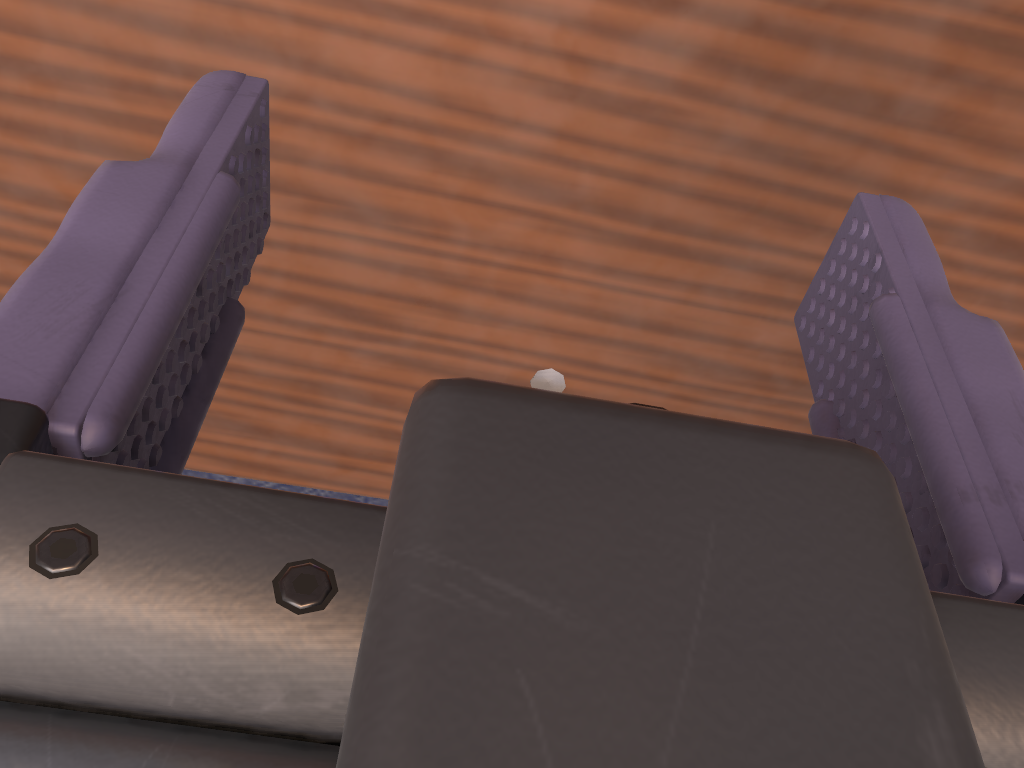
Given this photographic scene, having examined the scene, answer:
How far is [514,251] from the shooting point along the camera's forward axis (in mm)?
638

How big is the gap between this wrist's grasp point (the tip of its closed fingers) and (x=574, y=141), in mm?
441

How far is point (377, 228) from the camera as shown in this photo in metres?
0.63

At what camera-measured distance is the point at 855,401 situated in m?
0.14

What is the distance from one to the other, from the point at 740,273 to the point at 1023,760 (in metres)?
0.59

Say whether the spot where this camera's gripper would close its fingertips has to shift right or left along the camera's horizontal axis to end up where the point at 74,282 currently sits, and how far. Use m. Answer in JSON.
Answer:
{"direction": "left", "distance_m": 0.055}

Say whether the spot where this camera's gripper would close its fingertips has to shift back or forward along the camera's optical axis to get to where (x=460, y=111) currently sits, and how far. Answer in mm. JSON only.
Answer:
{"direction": "forward", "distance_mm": 412}

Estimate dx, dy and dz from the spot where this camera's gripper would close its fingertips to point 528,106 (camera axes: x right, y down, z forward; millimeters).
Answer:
(3, -140, 407)

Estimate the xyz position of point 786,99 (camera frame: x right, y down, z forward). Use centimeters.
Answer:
(16.5, -17.1, 55.1)

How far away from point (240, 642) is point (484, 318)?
24.44 inches

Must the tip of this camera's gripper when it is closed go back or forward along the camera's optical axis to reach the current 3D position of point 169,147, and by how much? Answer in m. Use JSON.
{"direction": "back", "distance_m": 0.031}

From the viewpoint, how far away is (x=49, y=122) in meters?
0.59

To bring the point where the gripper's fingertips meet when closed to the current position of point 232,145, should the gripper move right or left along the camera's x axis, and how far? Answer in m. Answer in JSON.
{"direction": "left", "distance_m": 0.046}

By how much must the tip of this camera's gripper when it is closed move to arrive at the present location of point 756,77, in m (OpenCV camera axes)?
(0.138, -0.151, 0.388)

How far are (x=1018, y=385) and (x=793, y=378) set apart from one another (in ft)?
2.00

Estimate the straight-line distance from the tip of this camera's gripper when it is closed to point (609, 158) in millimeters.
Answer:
448

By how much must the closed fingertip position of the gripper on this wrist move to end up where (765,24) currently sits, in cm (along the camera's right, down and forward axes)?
(13.7, -17.4, 36.6)

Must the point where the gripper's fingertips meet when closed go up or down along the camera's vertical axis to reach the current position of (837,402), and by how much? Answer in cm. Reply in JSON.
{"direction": "down", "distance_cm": 3.3}

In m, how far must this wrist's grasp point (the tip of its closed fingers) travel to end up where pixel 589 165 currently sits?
0.45

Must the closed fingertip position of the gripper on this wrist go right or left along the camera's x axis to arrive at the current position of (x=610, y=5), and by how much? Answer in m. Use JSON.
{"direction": "right", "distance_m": 0.049}
